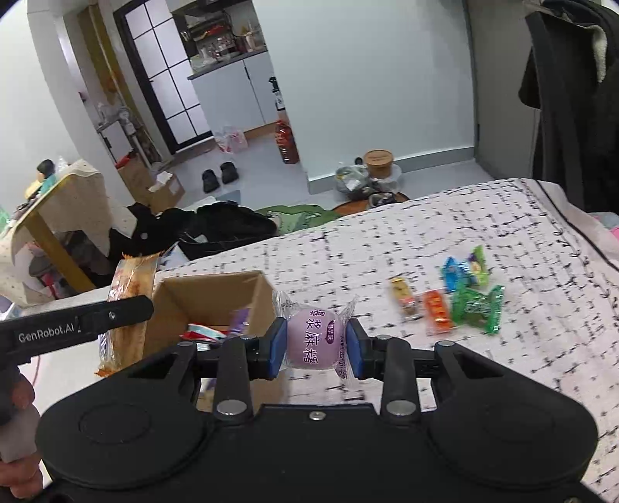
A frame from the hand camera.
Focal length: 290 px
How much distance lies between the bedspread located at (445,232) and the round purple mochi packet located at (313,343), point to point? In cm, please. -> 32.8 cm.
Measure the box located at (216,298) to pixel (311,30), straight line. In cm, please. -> 118.5 cm.
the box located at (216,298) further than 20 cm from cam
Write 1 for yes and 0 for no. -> 1
